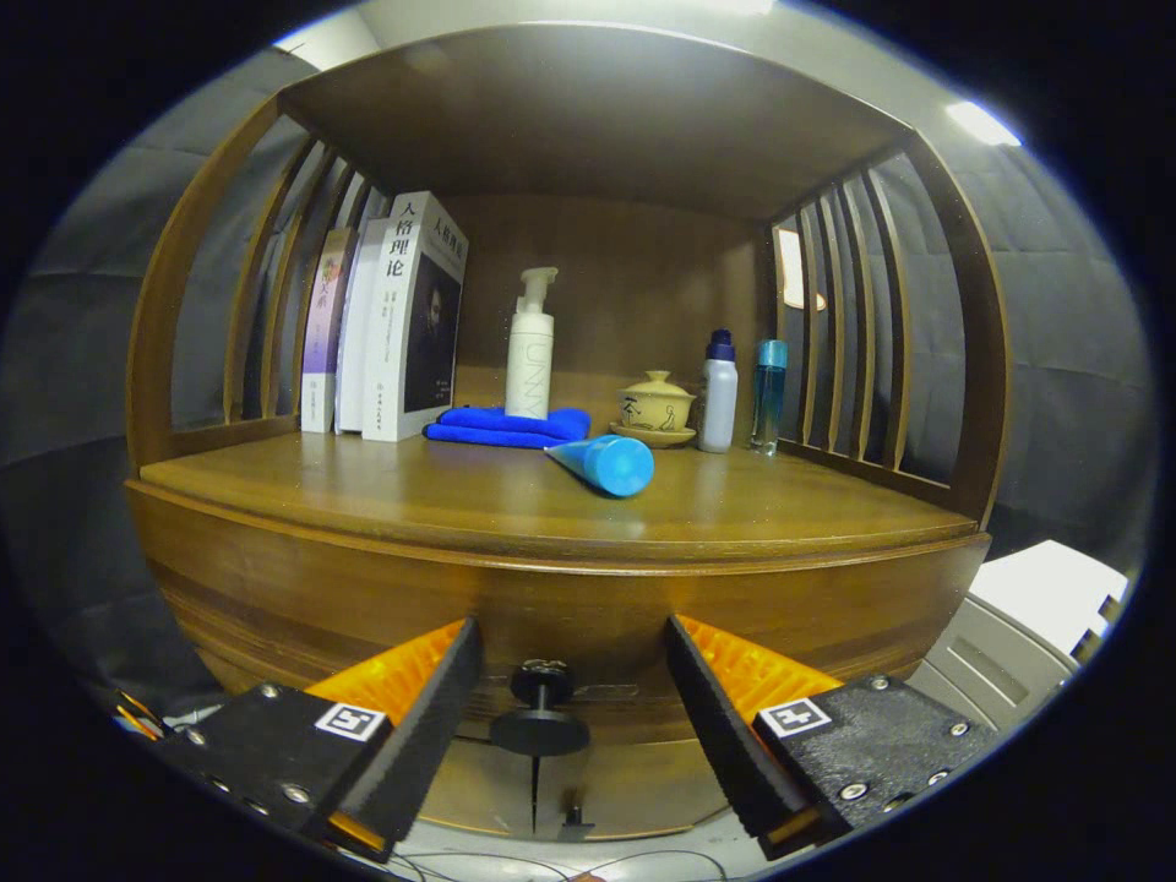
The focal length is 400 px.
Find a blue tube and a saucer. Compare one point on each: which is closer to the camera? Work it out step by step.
Blue tube: pixel (609, 461), depth ≈ 19.9 cm
Saucer: pixel (663, 439), depth ≈ 37.0 cm
Depths: 19.9 < 37.0
Answer: blue tube
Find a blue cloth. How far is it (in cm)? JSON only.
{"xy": [467, 424], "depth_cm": 34.3}
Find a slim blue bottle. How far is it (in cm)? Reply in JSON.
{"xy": [772, 347], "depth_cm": 37.7}
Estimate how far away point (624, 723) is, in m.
0.142
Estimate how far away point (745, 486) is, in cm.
23.9
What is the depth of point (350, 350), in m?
0.309
